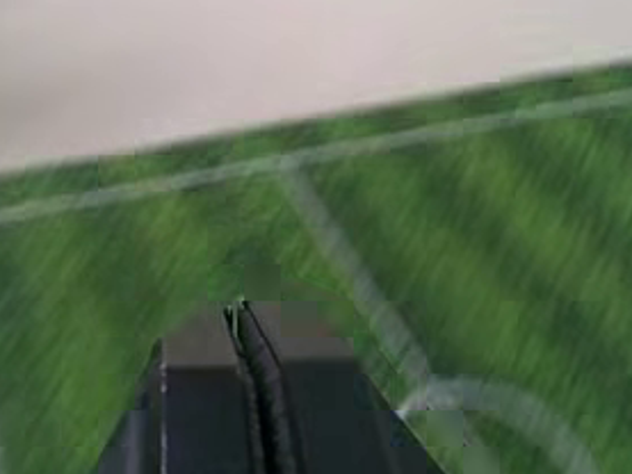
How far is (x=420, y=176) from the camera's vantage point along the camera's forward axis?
20.4 centimetres

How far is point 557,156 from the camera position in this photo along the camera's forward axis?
0.698 ft

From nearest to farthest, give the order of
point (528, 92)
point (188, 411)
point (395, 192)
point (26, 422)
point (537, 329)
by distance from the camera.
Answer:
point (188, 411) < point (26, 422) < point (537, 329) < point (395, 192) < point (528, 92)

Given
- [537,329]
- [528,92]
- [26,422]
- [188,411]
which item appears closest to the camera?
[188,411]

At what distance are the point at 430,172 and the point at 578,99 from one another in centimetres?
5.0

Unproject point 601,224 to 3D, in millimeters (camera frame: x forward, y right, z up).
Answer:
(196, 58, 2)

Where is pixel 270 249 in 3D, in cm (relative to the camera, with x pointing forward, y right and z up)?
(18.3, -0.9, -0.3)

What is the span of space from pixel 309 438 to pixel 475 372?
9.9cm

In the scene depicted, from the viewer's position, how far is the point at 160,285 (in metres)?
0.17

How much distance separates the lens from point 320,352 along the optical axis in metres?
0.08

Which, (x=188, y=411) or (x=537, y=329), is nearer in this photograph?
(x=188, y=411)

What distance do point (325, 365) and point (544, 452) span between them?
0.281ft

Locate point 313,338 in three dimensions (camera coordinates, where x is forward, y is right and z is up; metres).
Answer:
(0.082, 0.000, -0.009)

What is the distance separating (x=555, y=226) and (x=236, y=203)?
0.07 meters

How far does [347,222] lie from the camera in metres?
0.19

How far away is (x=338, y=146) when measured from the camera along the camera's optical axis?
0.691ft

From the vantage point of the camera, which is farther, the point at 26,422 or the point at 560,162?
the point at 560,162

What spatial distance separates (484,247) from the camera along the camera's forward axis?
0.617 ft

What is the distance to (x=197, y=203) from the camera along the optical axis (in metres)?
0.19

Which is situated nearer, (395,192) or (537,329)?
(537,329)

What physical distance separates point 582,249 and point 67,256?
4.07 inches

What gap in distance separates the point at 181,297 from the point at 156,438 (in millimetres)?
103

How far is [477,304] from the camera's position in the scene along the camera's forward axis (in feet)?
0.58
